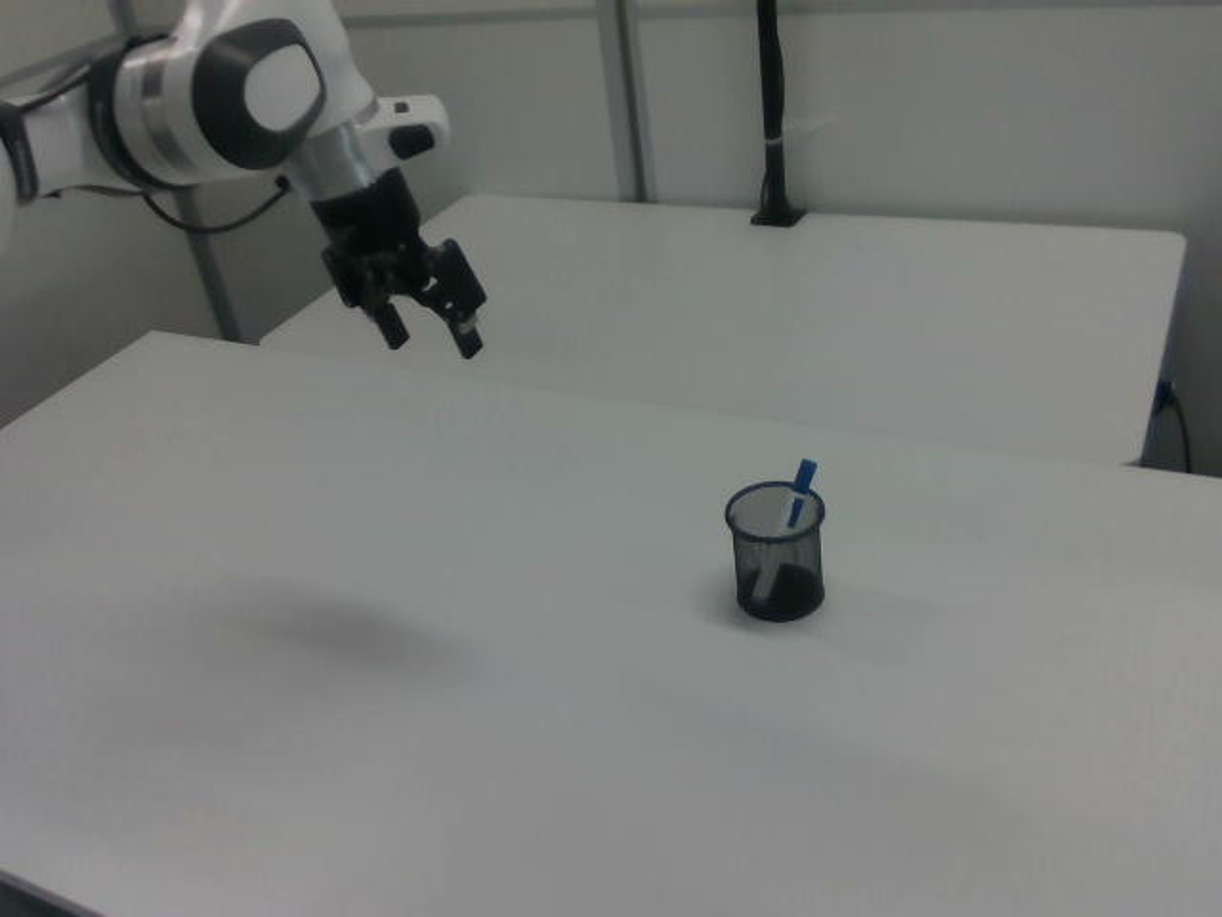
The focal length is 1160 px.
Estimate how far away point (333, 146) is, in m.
0.846
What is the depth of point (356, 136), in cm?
85.0
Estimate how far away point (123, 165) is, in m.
0.789
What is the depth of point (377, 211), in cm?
88.9
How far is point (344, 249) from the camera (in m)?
0.908
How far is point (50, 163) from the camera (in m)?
0.756
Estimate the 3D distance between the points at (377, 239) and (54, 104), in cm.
23.8
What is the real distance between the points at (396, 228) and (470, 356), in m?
0.125
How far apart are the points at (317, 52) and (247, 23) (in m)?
0.061
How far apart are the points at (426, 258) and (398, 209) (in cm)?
4.4
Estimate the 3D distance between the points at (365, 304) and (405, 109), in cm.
18.6
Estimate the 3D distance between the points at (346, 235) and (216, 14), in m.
0.191
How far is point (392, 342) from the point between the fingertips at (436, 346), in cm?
4.5
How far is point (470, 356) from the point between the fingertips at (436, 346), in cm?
5.0
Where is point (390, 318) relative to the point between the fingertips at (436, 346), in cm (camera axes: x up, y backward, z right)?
2.6, -1.2, -4.2
